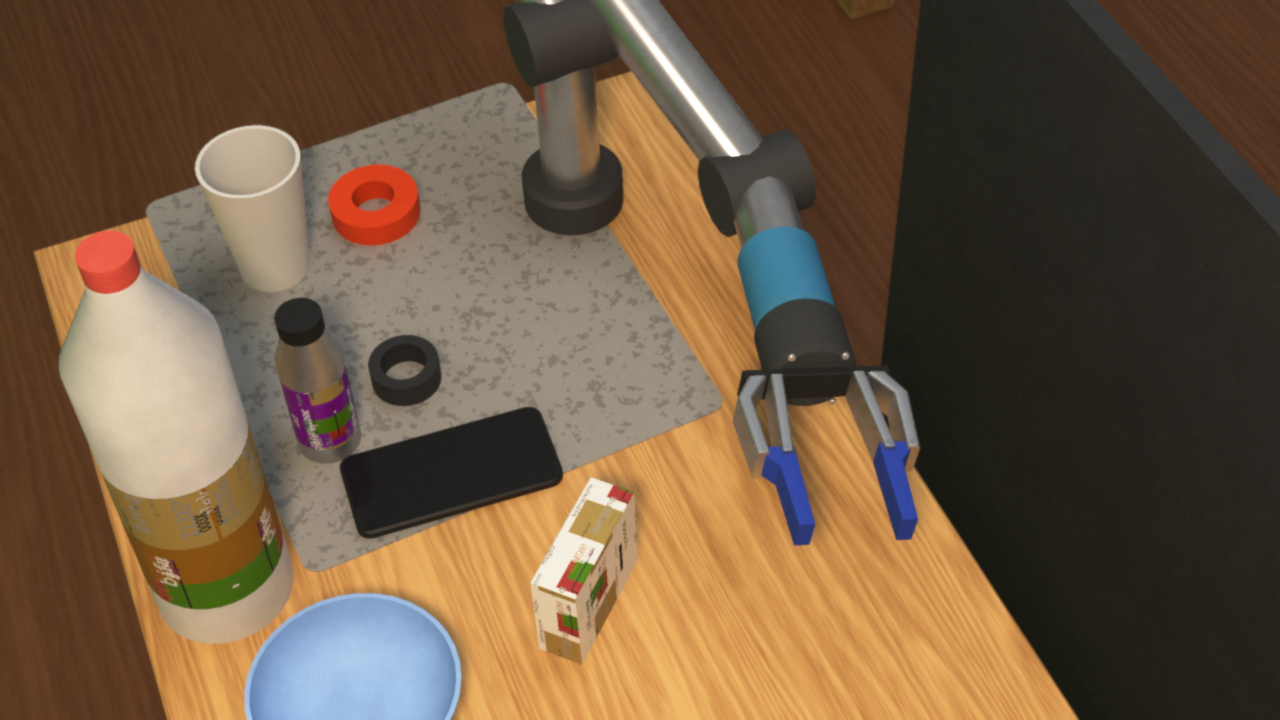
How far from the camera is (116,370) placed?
3.201 feet

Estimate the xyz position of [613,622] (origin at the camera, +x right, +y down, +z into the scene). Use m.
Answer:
(-0.017, 0.165, 1.164)

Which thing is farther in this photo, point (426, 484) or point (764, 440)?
point (426, 484)

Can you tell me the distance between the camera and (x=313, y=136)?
2.613m

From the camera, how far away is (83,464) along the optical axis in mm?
2249

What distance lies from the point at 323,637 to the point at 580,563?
17.0 cm

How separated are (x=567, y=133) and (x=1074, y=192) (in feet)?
1.349

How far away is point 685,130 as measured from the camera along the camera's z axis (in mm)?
1260

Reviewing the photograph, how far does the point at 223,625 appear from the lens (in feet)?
3.766

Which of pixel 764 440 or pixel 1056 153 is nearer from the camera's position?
pixel 764 440

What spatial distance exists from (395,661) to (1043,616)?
829mm

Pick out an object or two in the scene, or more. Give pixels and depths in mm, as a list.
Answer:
- bottle (174,447): 1014 mm
- box (585,570): 1099 mm

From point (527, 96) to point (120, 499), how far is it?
65.56 inches

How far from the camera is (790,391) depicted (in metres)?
1.146

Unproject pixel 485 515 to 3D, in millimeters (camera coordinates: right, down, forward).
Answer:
(-102, 102, 1220)

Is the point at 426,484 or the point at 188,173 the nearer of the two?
the point at 426,484

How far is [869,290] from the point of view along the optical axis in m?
2.394

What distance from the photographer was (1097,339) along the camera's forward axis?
1486mm
